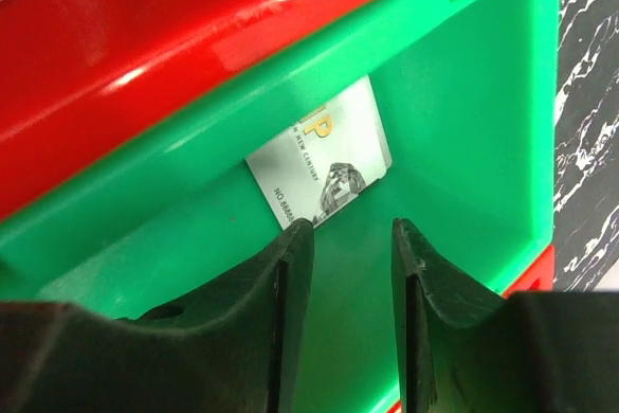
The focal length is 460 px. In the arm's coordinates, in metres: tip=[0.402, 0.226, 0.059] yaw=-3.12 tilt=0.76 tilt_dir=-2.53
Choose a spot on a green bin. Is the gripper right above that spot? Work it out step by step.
Green bin: at (68, 245)
Going straight down, the gripper lands at: (283, 177)
Gap right in the picture ≈ -0.073 m
Gap up in the picture ≈ 0.047 m (as if seen from straight overhead; perspective puts the point's pixel below the landing spot)
Picture right, in the arm's axes = (cos(yaw), sin(yaw)) = (cos(-3.12), sin(-3.12)) = (-1.000, -0.022)
Picture up, in the arm's axes = (-sin(yaw), cos(yaw)) = (0.022, -1.000)
Move = gap right × picture right + gap up × picture up = -0.073 × (-1.000, -0.022) + 0.047 × (0.022, -1.000) = (0.074, -0.045) m
Target = tip + move = (0.402, 0.226) + (0.074, -0.045) = (0.476, 0.181) m
Distance to move = √(0.074² + (-0.045)²) = 0.087 m
Lined up (within 0.02 m)? 0.087 ≥ 0.02, so no
